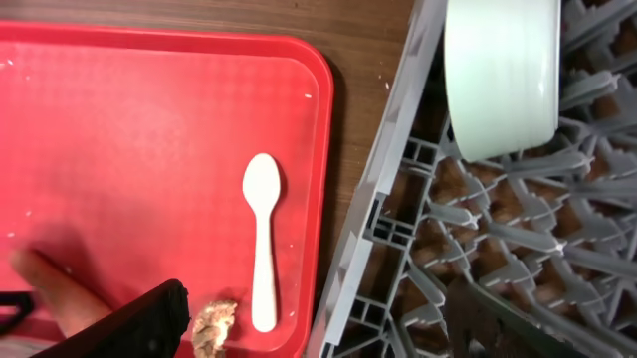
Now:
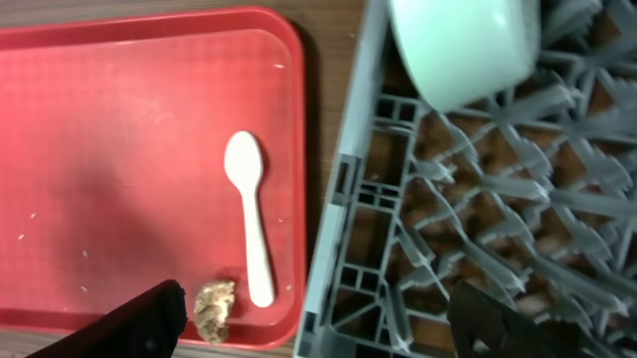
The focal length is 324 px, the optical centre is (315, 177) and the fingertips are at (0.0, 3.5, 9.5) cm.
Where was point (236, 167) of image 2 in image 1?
[255, 188]
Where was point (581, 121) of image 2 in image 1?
[582, 183]
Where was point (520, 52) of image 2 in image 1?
[553, 118]
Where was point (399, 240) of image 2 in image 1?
[409, 276]
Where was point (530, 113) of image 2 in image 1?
[545, 171]
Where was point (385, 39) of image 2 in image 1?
[423, 88]
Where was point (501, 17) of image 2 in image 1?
[542, 86]
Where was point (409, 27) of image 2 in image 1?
[459, 84]
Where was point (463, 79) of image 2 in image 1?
[499, 135]
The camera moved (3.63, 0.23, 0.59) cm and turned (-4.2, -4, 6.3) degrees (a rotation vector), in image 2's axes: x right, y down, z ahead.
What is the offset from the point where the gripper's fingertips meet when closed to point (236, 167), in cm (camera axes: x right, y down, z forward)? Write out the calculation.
In image 1: (255, 188)
Lens distortion: small
Without the rotation = (255, 188) rotated by (4.2, 4, -6.3) degrees = (278, 170)
Parallax in x = 278 − 236 = 42 px
Pixels from centre = 278 − 315 = -37 px
Depth = (focal length × move right − pixels from centre × move ahead) / parallax = (324 × 3.63 − (-37) × 0.59) / 42 = (1176.12 − (-21.83)) / 42 = 1197.95 / 42 = 28.5 cm
Right of the camera = (x − centre x) × depth / focal length = (236 − 315) × 28.5 / 324 = -6.9 cm
Down from the camera = (y − centre y) × depth / focal length = (167 − 177) × 28.5 / 324 = -0.9 cm
Offset = (right, down, depth) − fingertips = (-6.9, -0.9, 28.5) − (0.0, 3.5, 9.5) = (-6.9, -4.4, 19.0) cm
Would the fingertips close on that exact spot? no
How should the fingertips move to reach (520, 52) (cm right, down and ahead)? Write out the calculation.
In image 1: (553, 118)
Lens distortion: small
Without the rotation = (553, 118) rotated by (4.2, 4, -6.3) degrees = (585, 60)
Parallax in x = 585 − 520 = 65 px
Pixels from centre = 585 − 315 = 270 px
Depth = (focal length × move right − pixels from centre × move ahead) / parallax = (324 × 3.63 − 270 × 0.59) / 65 = (1176.12 − 159.3) / 65 = 1016.82 / 65 = 15.6 cm
Right of the camera ≈ 9.9 cm
Down from the camera ≈ -6.2 cm
Offset = (right, down, depth) − fingertips = (9.9, -6.2, 15.6) − (0.0, 3.5, 9.5) = (9.9, -9.7, 6.1) cm
Would the fingertips close on that exact spot? no
